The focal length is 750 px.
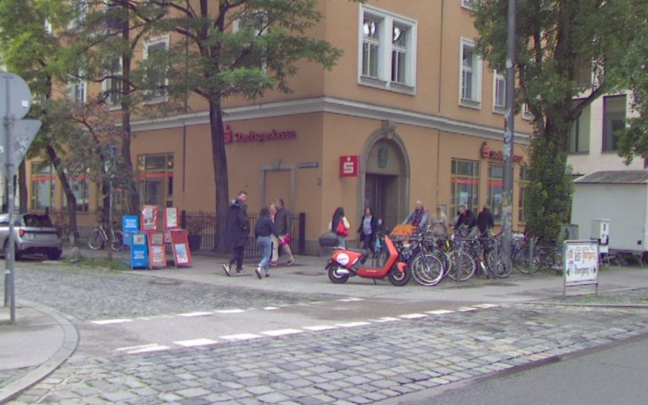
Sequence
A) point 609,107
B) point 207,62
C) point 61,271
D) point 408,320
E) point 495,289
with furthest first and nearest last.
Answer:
1. point 609,107
2. point 207,62
3. point 61,271
4. point 495,289
5. point 408,320

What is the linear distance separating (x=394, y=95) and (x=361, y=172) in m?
3.77

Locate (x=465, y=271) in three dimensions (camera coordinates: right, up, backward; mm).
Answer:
(3164, -1536, -18197)

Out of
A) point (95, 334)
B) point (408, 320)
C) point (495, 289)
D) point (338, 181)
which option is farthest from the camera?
point (338, 181)

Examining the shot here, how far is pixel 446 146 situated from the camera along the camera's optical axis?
98.7 ft

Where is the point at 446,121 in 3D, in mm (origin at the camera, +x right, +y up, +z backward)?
(4483, 2956, -29933)

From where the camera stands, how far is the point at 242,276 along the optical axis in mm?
16879

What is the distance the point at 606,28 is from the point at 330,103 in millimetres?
7862

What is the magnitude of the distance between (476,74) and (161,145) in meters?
13.1

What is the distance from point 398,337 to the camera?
9.05 meters

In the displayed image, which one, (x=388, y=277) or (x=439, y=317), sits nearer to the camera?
(x=439, y=317)

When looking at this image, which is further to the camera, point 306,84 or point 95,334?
point 306,84

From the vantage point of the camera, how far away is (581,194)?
27.5 meters

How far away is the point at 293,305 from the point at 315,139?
13.1 metres

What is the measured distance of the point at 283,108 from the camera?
2531 centimetres

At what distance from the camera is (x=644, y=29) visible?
19844 mm

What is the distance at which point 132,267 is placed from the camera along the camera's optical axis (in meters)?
18.1

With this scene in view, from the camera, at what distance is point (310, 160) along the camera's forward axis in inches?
970

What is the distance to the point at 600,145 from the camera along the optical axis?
4679 centimetres

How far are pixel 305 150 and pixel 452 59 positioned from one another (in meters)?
8.52

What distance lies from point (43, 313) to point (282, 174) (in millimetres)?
16100

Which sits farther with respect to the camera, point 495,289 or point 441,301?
point 495,289

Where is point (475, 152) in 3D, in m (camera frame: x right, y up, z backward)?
(5.89, 1.89, -31.72)
